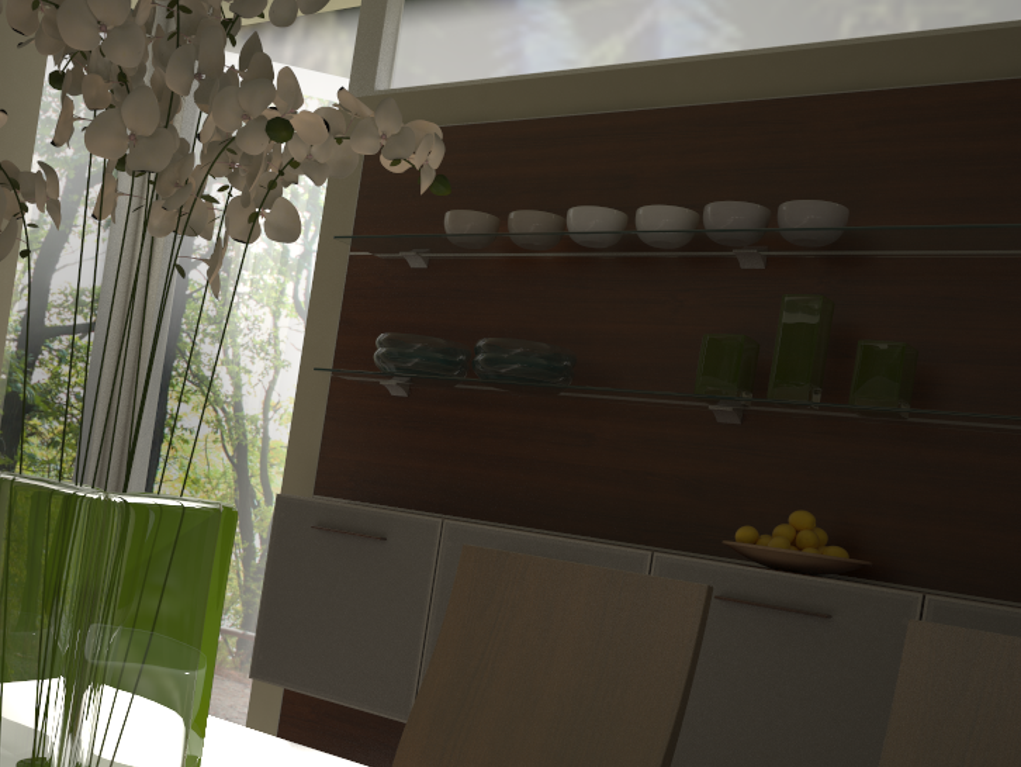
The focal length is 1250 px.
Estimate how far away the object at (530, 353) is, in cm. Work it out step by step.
Edge pixels: (475, 347), (573, 356)
Actual size ≈ 27.8 cm
Size in pixels = sqrt((573 - 475)^2 + (356 - 347)^2) = 98 px
Depth = focal length * actual size / size in pixels = 1250 * 27.8 / 98 = 354.6 cm
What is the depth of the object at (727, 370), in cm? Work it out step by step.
Edge pixels: (697, 365), (756, 364)
Actual size ≈ 14.6 cm
Size in pixels = sqrt((756 - 697)^2 + (365 - 364)^2) = 59 px
Depth = focal length * actual size / size in pixels = 1250 * 14.6 / 59 = 309.3 cm
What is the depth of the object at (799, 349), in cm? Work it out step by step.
Edge pixels: (808, 295), (793, 402)
Actual size ≈ 26.0 cm
Size in pixels = sqrt((808 - 793)^2 + (402 - 295)^2) = 108 px
Depth = focal length * actual size / size in pixels = 1250 * 26.0 / 108 = 300.9 cm
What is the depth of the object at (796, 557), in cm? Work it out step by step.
Edge pixels: (722, 542), (869, 565)
Actual size ≈ 35.3 cm
Size in pixels = sqrt((869 - 722)^2 + (565 - 542)^2) = 149 px
Depth = focal length * actual size / size in pixels = 1250 * 35.3 / 149 = 296.1 cm
